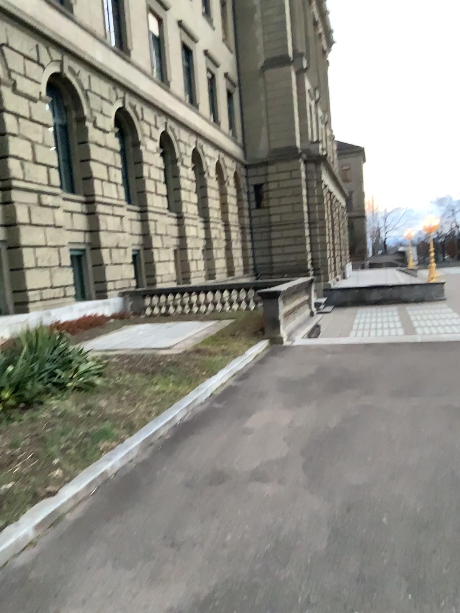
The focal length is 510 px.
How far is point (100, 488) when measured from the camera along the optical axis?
12.2ft

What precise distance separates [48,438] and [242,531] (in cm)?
223

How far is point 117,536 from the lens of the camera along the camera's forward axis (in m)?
3.01

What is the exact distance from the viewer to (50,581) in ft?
8.50

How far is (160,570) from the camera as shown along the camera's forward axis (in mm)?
2645

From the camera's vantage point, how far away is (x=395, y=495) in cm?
329

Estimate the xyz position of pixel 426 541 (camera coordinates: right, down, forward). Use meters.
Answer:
(1.07, 1.31, 2.76)

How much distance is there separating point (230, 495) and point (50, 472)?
55.5 inches

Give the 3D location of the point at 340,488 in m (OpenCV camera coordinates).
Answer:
(0.75, 1.28, 3.44)

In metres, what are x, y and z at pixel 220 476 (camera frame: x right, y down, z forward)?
(-0.06, 1.31, 3.78)

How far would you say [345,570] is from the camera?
100 inches

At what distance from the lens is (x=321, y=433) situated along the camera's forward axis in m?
4.62

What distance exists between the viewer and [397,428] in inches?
180

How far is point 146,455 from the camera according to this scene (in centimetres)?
437
